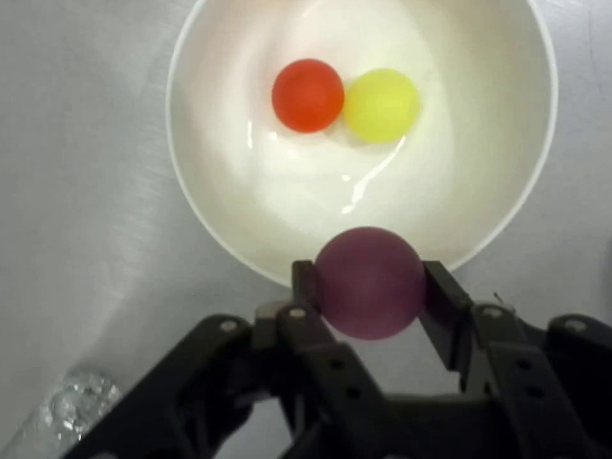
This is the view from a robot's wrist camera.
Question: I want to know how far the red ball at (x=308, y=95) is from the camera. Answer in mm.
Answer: Close to 240 mm.

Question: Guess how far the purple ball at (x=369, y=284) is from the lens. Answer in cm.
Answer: About 14.7 cm from the camera.

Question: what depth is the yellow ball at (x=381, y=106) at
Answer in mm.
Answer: Roughly 240 mm.

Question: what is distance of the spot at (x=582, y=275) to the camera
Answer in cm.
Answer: Estimated at 31.1 cm.

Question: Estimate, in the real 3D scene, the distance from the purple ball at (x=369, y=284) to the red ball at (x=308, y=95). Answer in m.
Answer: Somewhere around 0.128 m.

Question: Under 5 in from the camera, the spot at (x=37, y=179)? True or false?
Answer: false

